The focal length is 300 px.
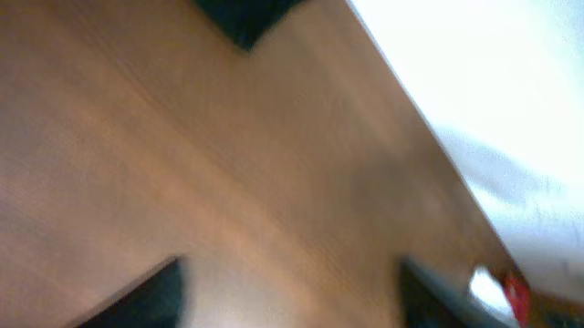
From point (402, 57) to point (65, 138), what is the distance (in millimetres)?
605

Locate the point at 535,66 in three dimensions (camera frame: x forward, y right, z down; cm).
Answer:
(48.9, 40.3, -16.4)

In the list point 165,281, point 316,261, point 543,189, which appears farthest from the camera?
point 543,189

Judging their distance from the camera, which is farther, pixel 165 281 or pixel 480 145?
pixel 480 145

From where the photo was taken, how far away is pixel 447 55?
1.840 feet

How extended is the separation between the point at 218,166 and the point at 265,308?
9.58 inches

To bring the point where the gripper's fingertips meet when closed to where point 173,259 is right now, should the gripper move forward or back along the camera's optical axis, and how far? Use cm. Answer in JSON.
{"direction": "forward", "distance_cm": 31.6}

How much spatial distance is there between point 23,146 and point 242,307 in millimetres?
357

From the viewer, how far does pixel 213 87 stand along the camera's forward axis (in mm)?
450

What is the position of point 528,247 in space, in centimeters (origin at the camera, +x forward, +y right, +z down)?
(84.2, 67.5, 23.8)

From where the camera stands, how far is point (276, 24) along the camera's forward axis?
20.03 inches

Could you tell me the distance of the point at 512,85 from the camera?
532 mm

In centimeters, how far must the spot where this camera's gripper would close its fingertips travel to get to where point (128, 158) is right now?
36.7

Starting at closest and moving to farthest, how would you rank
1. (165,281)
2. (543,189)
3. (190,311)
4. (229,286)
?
(165,281) < (190,311) < (229,286) < (543,189)

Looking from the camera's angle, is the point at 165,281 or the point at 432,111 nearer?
the point at 165,281

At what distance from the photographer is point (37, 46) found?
344mm

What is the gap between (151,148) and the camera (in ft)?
1.323

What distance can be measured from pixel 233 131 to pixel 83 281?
0.899 feet

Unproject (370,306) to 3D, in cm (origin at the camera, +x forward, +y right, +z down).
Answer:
(60.0, 15.7, 28.9)

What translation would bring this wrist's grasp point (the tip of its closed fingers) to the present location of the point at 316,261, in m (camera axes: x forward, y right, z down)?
(0.440, 0.041, 0.142)

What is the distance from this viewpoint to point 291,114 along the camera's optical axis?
0.518 meters

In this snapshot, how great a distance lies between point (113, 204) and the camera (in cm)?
37.8

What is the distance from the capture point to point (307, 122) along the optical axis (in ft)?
1.758

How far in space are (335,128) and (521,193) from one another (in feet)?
1.675

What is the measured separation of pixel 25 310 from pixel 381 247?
22.31 inches

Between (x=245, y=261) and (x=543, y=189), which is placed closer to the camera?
(x=245, y=261)

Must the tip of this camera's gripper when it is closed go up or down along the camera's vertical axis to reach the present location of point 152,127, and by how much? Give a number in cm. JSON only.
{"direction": "up", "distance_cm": 8.5}
